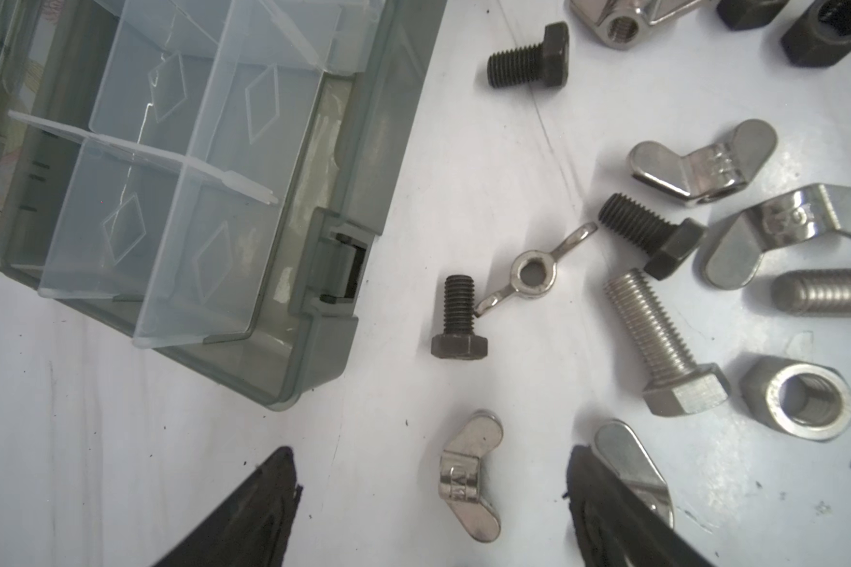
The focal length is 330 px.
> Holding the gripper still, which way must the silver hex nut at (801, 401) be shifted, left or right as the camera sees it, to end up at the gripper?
left
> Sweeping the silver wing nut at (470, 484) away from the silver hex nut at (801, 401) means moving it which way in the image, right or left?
left
